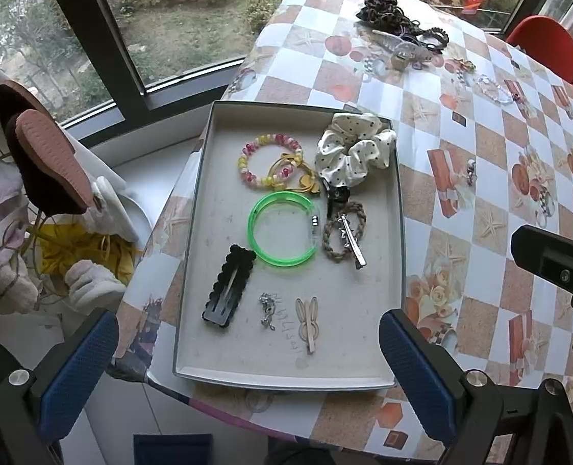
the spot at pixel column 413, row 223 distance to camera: 34.9 centimetres.
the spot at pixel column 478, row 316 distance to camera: 32.2 centimetres.
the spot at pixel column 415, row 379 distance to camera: 8.6 centimetres.
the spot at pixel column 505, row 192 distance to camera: 37.3 centimetres.
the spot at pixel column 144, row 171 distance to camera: 94.6 centimetres.
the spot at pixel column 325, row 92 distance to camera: 39.0 centimetres.
